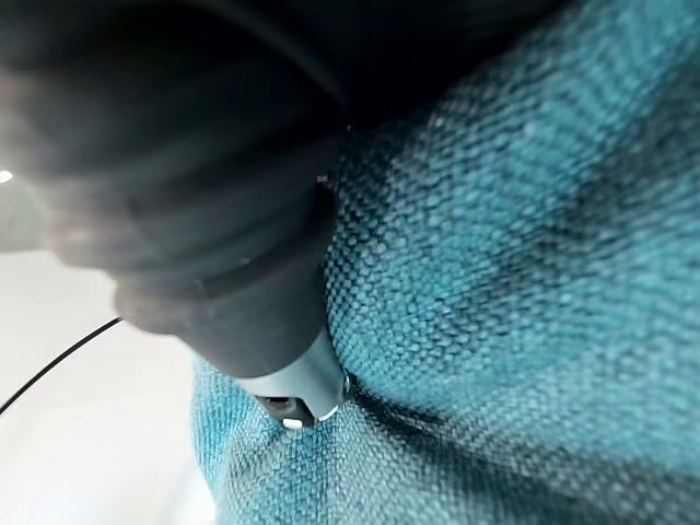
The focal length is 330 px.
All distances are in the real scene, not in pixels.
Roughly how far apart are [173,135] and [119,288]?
1.33 inches

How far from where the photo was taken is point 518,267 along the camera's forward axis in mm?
66

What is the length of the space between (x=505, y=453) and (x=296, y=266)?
0.062 m

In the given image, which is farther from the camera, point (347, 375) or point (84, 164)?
point (347, 375)

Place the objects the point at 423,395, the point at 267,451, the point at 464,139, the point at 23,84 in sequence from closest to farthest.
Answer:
the point at 23,84 < the point at 464,139 < the point at 423,395 < the point at 267,451

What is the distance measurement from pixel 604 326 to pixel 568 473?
0.105 feet

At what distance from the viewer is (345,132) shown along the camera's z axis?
68 mm

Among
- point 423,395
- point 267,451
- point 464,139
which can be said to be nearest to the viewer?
point 464,139

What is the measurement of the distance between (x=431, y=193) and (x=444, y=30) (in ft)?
0.089

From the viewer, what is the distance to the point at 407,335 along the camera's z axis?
0.079 m

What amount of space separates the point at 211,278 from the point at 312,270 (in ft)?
0.070

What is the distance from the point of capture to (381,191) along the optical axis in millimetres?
71

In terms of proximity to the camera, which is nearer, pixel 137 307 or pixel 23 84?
pixel 23 84

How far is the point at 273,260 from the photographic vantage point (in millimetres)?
67

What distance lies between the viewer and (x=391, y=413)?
91 millimetres

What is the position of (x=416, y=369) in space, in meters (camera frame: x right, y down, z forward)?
(0.018, 0.023, 0.080)

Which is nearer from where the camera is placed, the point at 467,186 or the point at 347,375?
the point at 467,186

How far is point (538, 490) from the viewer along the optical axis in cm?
6.9

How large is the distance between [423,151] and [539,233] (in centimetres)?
2.8

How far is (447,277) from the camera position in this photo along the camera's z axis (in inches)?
2.81

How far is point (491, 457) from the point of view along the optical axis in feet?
0.246

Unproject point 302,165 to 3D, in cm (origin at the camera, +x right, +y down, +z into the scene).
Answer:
(-0.7, -2.0, 6.1)

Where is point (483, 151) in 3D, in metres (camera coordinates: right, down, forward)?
(0.026, -0.023, 0.061)
